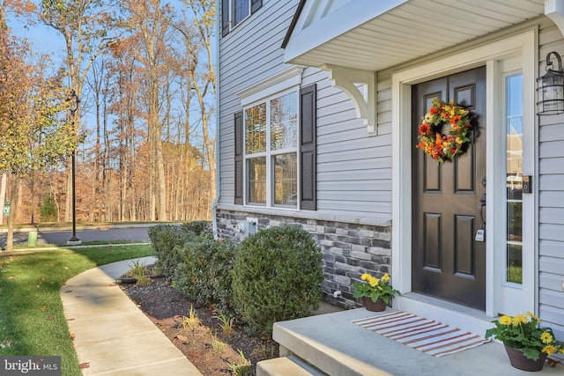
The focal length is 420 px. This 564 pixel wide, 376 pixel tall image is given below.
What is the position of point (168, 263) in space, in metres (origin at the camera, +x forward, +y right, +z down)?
(6.20, -1.67, 1.12)

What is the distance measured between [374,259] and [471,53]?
6.47ft

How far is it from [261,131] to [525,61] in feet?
13.1

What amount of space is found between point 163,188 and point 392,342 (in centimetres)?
1756

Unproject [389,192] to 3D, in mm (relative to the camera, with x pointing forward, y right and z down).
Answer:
(3842, 976, 40)

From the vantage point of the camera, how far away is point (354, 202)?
429 centimetres

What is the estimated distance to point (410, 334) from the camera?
3072 mm

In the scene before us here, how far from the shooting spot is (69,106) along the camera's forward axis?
30.6 ft

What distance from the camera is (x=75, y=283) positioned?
619 cm

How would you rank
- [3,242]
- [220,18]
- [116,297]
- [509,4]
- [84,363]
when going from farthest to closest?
[3,242] → [220,18] → [116,297] → [84,363] → [509,4]

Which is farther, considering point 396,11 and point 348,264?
point 348,264

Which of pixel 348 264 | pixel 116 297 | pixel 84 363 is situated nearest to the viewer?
pixel 84 363

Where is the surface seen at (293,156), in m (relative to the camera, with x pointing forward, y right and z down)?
(5.48, 0.15, -0.41)

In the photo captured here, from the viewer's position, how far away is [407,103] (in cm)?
376

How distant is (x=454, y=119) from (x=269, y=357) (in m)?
2.39

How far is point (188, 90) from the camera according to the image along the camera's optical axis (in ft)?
64.7

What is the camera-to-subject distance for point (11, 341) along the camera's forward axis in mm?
3582

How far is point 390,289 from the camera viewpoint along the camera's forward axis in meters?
3.70

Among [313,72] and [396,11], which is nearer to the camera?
[396,11]

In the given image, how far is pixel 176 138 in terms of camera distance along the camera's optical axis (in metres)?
20.8

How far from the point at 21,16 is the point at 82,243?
10.8 m

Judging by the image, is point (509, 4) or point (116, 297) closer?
point (509, 4)

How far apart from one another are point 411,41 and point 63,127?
26.4ft
